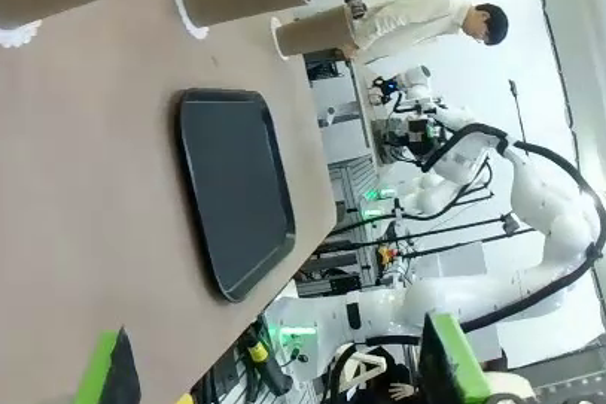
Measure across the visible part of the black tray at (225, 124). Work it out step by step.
True size: about 27.2 cm
Edge pixels: (216, 89), (258, 279)
Apparent size = sqrt((258 - 216)^2 + (279 - 89)^2) = 195 px
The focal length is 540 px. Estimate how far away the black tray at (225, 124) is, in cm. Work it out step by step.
Distance = focal length * true size / apparent size = 540 * 27.2 / 195 = 75.3 cm
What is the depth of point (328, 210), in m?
1.32
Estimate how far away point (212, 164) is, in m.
0.69
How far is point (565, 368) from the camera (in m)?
3.98
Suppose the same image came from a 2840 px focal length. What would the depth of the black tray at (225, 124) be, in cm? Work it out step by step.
Distance = focal length * true size / apparent size = 2840 * 27.2 / 195 = 396.1 cm
